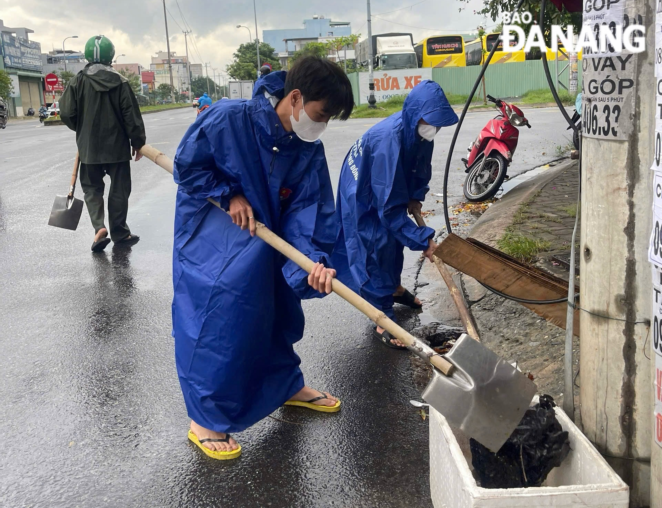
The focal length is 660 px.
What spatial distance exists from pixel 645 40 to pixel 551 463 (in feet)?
4.68

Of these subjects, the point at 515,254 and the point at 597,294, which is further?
the point at 515,254

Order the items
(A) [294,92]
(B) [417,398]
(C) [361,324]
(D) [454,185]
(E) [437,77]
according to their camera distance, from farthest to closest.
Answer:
(E) [437,77] → (D) [454,185] → (C) [361,324] → (B) [417,398] → (A) [294,92]

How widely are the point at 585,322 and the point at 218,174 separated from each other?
1.59 metres

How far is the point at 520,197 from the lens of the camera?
728 centimetres

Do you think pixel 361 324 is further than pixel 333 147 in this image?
No

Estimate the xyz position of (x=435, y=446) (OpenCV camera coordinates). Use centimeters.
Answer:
(37, 69, 237)

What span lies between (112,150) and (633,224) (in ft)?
17.9

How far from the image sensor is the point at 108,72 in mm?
6434

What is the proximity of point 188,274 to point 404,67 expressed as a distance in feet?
99.5

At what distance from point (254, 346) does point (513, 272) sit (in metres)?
1.22

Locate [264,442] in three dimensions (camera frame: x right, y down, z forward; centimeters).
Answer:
(-31, 87, 305)

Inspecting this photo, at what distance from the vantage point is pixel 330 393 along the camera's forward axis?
11.7ft

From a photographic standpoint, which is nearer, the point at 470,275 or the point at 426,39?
the point at 470,275

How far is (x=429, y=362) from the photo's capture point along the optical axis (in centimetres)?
248

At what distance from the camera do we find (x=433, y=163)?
11172 millimetres

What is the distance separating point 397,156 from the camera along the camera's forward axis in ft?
12.8

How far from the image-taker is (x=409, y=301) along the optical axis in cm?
479

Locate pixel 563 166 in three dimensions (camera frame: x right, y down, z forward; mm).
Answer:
(3374, -1275, 9594)

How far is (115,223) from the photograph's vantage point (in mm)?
6688

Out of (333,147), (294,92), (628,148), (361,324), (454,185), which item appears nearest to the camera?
(628,148)

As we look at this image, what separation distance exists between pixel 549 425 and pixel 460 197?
6.59m

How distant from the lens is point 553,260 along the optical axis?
4.67m
